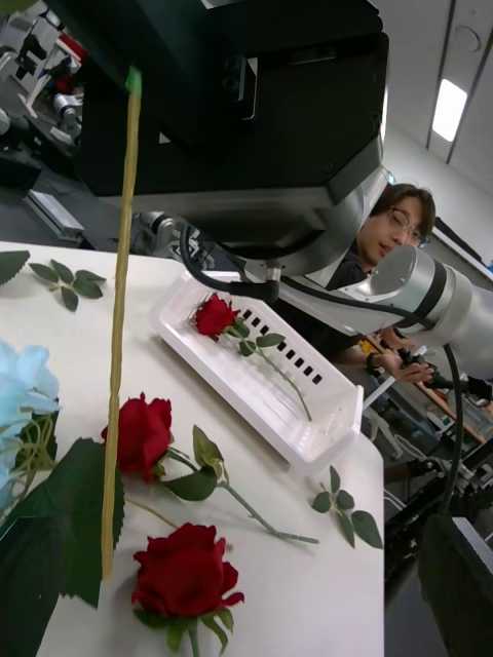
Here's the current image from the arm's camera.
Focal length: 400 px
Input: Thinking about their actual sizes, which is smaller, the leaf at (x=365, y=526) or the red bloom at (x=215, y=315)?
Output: leaf
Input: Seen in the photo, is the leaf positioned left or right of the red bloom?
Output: right
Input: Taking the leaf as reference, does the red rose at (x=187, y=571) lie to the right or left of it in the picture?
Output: left
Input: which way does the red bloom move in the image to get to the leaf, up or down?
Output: down
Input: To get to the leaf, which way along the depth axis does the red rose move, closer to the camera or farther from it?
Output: farther
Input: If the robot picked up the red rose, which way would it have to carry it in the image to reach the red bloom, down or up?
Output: up
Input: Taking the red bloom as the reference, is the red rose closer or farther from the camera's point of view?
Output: closer
